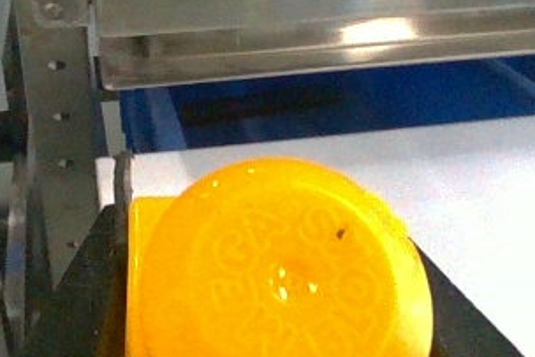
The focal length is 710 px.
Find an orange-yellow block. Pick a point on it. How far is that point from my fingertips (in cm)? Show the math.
Where the fingertips would meet: pixel (235, 235), depth ≈ 10.0 cm
Orange-yellow block: pixel (282, 301), depth ≈ 6.5 cm
Ahead = object depth - fingertip depth = 6.5 - 10.0 = -3.5 cm
Right of the fingertips ≈ 0.1 cm
Down from the fingertips ≈ -0.2 cm
Total distance = sqrt(ahead^2 + right^2 + down^2) = sqrt((-3.5)^2 + 0.1^2 + (-0.2)^2) = 3.5 cm
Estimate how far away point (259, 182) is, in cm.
7.2
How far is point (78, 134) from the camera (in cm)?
58.5
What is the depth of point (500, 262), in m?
0.402
